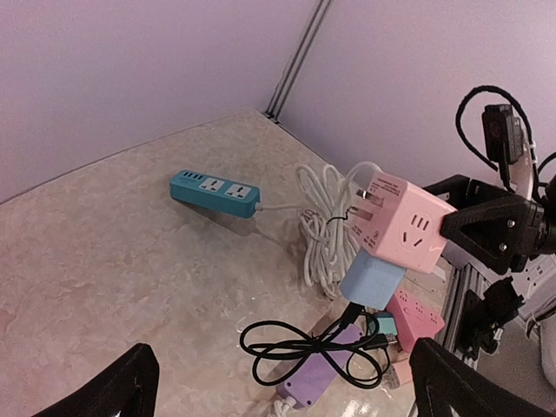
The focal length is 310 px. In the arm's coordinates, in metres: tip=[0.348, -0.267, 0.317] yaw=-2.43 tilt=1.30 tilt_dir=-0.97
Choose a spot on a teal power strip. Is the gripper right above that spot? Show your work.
Teal power strip: at (209, 191)
Going straight down, the gripper lands: below the image
Gap right in the image ≈ -0.030 m
Gap up in the image ≈ 0.345 m
Image right, in the arm's axes = (cos(yaw), sin(yaw)) = (cos(-2.43), sin(-2.43)) = (-0.757, -0.653)
Image up, in the arm's axes = (-sin(yaw), cos(yaw)) = (0.653, -0.757)
Move = gap right · image right + gap up · image up = -0.030 · (-0.757, -0.653) + 0.345 · (0.653, -0.757) = (0.248, -0.242) m
Target = tip + move = (0.348, -0.267) + (0.248, -0.242) = (0.596, -0.509) m
Length of the move = √(0.248² + (-0.242)²) = 0.347 m
Lined up (within 0.02 m)? 0.347 ≥ 0.02, so no
